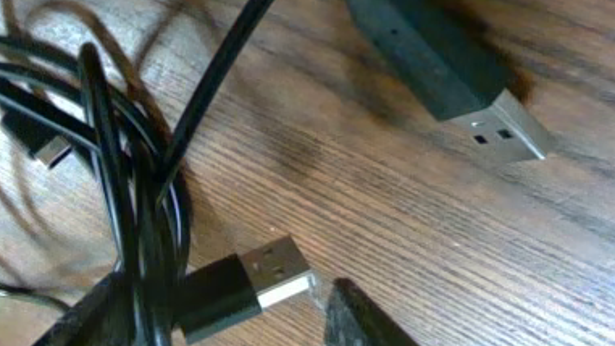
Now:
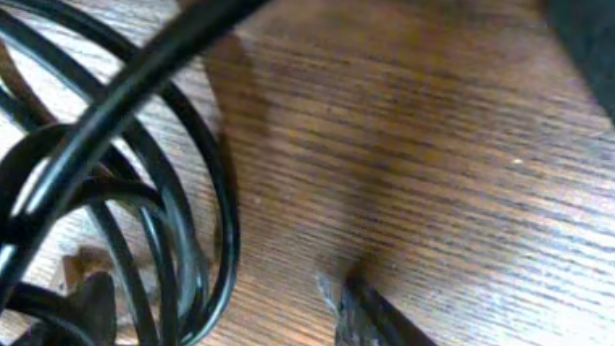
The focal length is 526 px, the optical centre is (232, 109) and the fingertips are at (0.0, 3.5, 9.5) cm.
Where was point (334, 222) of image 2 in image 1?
[324, 254]
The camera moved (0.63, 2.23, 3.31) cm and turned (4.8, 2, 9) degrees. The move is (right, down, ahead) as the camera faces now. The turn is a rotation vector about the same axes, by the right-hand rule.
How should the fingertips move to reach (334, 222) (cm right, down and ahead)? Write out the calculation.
Match in image 1: (324, 254)
Lens distortion: small
Without the rotation = (324, 254) rotated by (-4.8, -2, -9) degrees = (333, 286)
Disparity in y = 286 − 222 = 64 px
Pixels from centre = 286 − 109 = 177 px
Depth = (focal length × move down − pixels from centre × move ahead) / disparity = (526 × 2.23 − 177 × 3.31) / 64 = (1172.98 − 585.87) / 64 = 587.11 / 64 = 9.2 cm
Right of the camera = (x − centre x) × depth / focal length = (334 − 232) × 9.2 / 526 = 1.8 cm
Down from the camera = (y − centre y) × depth / focal length = (222 − 109) × 9.2 / 526 = 2.0 cm
Offset = (right, down, depth) − fingertips = (1.8, 2.0, 9.2) − (0.0, 3.5, 9.5) = (1.8, -1.5, -0.3) cm
If I closed now, would that point be between the fingertips? maybe
